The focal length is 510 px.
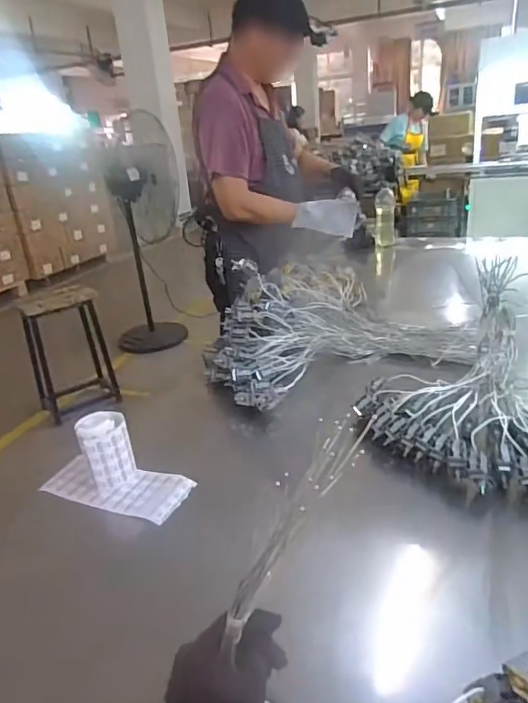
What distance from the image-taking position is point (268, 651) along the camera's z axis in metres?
0.479

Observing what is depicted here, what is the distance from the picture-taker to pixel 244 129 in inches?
57.60

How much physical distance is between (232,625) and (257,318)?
74.0cm

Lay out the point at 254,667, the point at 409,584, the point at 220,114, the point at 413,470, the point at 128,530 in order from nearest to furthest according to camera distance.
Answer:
the point at 254,667, the point at 409,584, the point at 413,470, the point at 128,530, the point at 220,114

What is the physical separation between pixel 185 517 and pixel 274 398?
0.967ft

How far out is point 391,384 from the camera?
37.76 inches

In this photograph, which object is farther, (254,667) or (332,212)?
(332,212)

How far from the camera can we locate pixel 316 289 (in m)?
1.421

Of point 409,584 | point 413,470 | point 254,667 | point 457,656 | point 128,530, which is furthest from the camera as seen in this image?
point 128,530

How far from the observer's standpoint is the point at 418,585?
64.0 cm

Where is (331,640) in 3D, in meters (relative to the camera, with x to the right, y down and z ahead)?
(0.076, 0.325, 0.576)

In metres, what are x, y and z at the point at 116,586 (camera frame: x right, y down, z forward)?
(-0.257, 0.410, 0.893)

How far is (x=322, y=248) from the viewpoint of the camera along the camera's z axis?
216.7cm

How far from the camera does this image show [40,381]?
102.51 inches

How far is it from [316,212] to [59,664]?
124.4cm

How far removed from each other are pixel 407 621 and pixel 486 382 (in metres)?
0.429

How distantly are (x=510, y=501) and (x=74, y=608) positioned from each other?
0.707 m

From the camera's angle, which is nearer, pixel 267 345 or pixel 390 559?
pixel 390 559

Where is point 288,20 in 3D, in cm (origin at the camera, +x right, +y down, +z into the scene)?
(6.5, -86.3, 133.7)

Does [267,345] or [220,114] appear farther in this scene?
[220,114]

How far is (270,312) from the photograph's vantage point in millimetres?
1113

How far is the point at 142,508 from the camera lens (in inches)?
30.41

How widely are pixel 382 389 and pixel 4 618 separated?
716 millimetres
